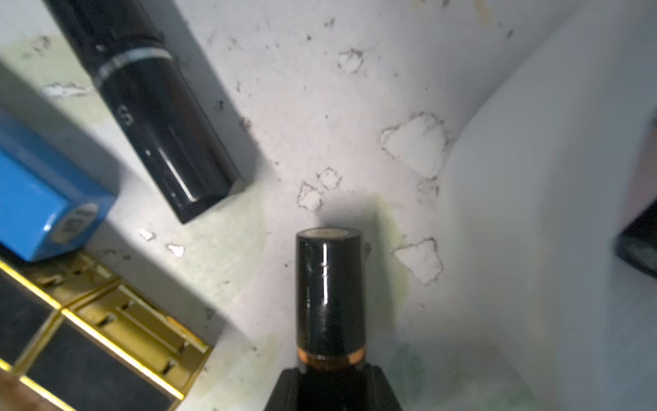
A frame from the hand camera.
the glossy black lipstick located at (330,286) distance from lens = 7.7 centimetres
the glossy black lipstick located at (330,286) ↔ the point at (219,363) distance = 5.2 centimetres
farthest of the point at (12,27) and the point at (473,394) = The point at (473,394)
